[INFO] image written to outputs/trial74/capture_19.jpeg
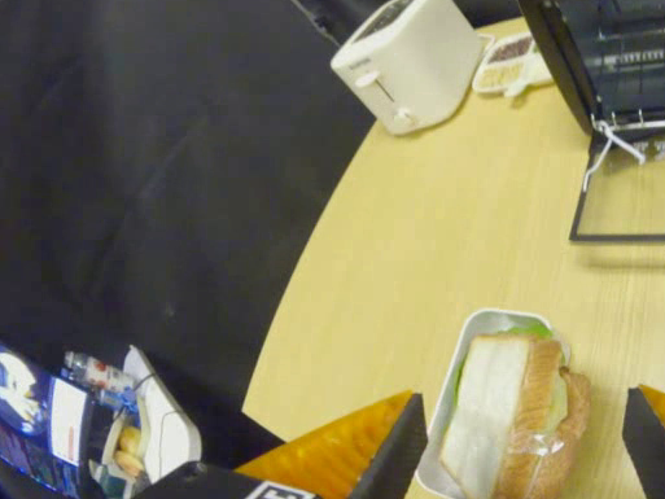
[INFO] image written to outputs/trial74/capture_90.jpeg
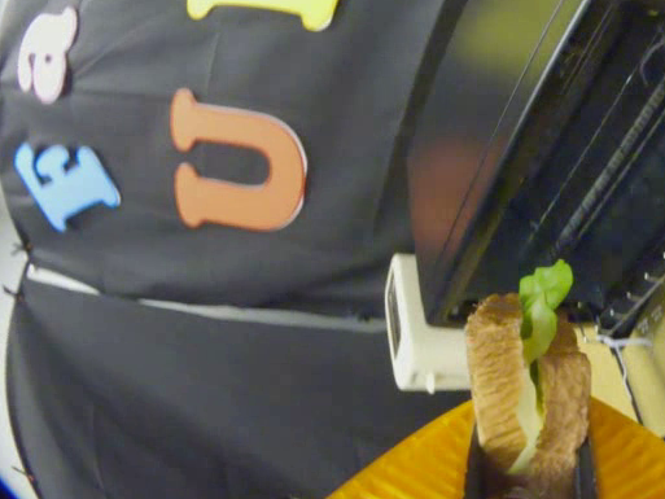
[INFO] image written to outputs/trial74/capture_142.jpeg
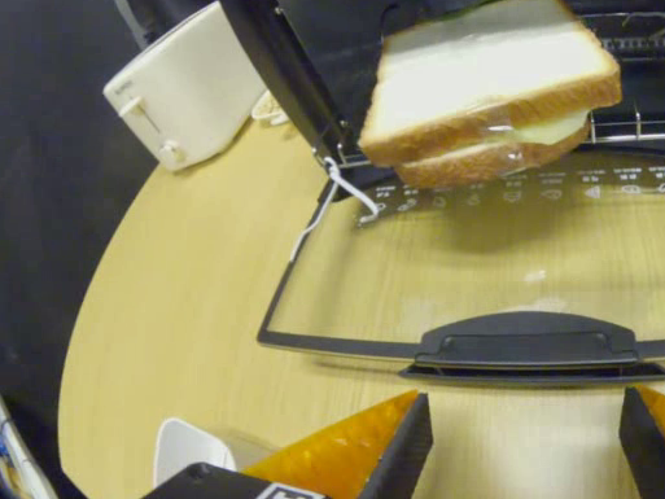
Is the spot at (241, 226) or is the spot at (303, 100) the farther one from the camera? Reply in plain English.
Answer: Of the spot at (241, 226) and the spot at (303, 100), the more distant from the viewpoint is the spot at (241, 226).
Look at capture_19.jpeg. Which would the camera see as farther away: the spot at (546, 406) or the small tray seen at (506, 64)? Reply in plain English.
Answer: Of the spot at (546, 406) and the small tray seen at (506, 64), the more distant from the viewpoint is the small tray seen at (506, 64).
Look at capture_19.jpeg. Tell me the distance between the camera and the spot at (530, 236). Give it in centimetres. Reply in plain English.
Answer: The range from the camera to the spot at (530, 236) is 33 cm.
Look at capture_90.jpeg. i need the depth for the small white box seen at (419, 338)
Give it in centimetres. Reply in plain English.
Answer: The small white box seen at (419, 338) appears at a camera distance of 51 cm.
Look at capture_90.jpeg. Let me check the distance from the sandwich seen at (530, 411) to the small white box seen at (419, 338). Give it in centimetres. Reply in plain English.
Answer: Measured point to point, the sandwich seen at (530, 411) and the small white box seen at (419, 338) are 43 cm apart.
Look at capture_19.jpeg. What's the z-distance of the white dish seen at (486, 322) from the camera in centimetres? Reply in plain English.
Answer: In camera coordinates, the white dish seen at (486, 322) has a depth of 27 cm.
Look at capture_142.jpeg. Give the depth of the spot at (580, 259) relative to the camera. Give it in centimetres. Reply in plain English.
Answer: The spot at (580, 259) is at a depth of 18 cm.
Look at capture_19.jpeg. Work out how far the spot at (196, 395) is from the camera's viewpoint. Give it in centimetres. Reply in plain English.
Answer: The picture puts the spot at (196, 395) at a depth of 77 cm.
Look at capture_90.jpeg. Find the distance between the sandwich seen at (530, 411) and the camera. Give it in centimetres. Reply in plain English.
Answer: By my estimate, the sandwich seen at (530, 411) is 9 cm from the camera.
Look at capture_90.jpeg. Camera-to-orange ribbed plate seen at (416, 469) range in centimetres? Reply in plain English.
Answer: The distance between the lens and the orange ribbed plate seen at (416, 469) is 9 cm.
